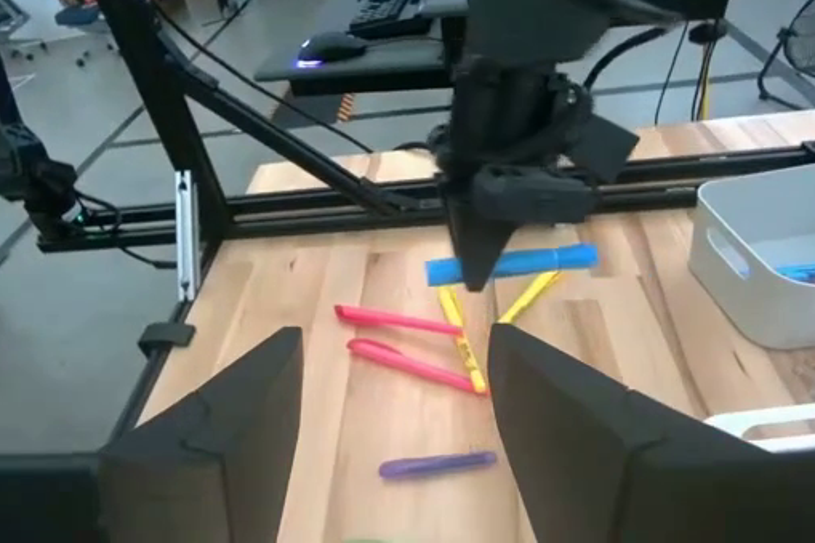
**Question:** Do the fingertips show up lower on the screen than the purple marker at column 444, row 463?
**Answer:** no

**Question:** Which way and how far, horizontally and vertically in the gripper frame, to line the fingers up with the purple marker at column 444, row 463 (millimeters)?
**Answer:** right by 62 and down by 229

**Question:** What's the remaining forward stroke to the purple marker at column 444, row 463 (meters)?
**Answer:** 0.218

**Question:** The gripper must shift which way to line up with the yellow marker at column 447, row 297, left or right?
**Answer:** right

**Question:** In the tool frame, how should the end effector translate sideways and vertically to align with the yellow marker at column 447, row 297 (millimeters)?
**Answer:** right by 86 and down by 161

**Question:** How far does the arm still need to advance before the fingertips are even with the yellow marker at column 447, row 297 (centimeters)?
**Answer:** 37.1

